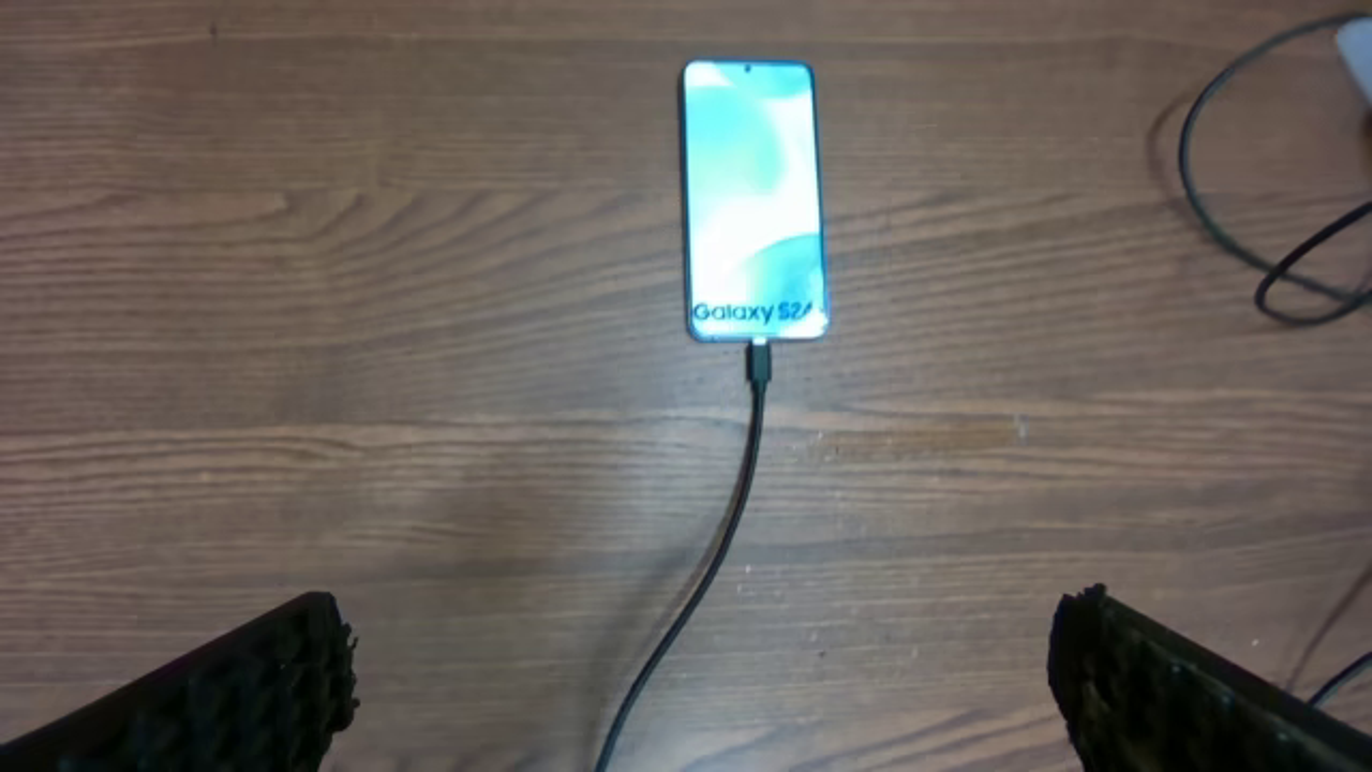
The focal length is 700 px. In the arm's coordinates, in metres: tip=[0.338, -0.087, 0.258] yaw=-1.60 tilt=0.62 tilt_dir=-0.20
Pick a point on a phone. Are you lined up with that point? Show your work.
Phone: at (751, 136)
Where the gripper would land if it went straight down: (623, 532)
Offset right in the picture ~ 0.065 m
Offset up in the picture ~ 0.216 m
Picture right, in the arm's axes = (cos(yaw), sin(yaw)) = (cos(-1.60), sin(-1.60)) = (-0.029, -1.000)
Picture up, in the arm's axes = (-sin(yaw), cos(yaw)) = (1.000, -0.029)
Move = offset right * picture right + offset up * picture up = 0.065 * (-0.029, -1.000) + 0.216 * (1.000, -0.029) = (0.214, -0.071) m
New position = tip + move = (0.338, -0.087) + (0.214, -0.071) = (0.552, -0.158) m
Distance to move = sqrt(0.214**2 + (-0.071)**2) = 0.225 m
Lined up (within 0.02 m)? 0.225 >= 0.02, so no
